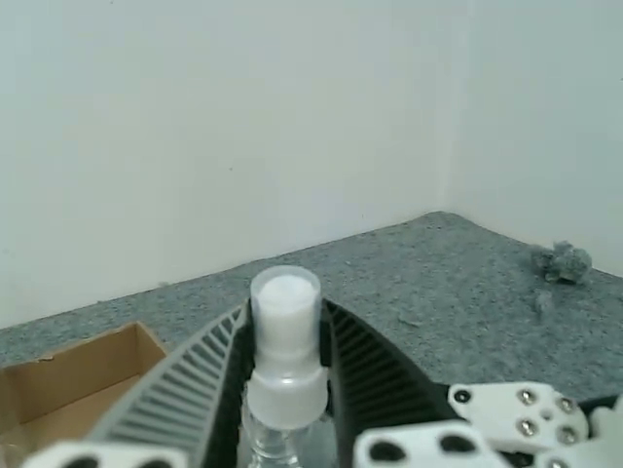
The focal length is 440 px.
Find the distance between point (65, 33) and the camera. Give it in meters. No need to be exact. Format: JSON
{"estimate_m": 0.38}

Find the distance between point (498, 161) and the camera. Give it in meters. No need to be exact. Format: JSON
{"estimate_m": 0.72}

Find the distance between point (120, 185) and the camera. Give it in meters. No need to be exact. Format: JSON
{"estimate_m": 0.46}

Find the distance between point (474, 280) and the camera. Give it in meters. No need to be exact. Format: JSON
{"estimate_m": 0.58}

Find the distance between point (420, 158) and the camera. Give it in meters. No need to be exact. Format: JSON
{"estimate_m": 0.74}

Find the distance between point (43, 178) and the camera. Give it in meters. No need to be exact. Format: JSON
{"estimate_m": 0.41}

